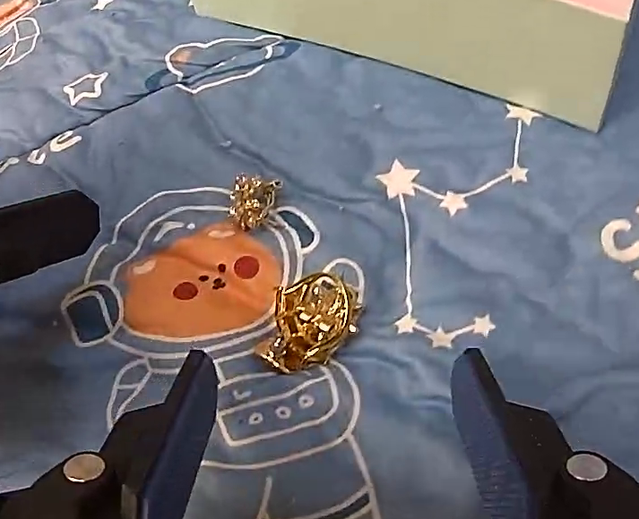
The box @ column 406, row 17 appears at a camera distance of 18 cm.
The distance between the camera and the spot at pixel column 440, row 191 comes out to 17 cm.
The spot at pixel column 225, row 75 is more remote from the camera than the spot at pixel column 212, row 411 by 10 cm.
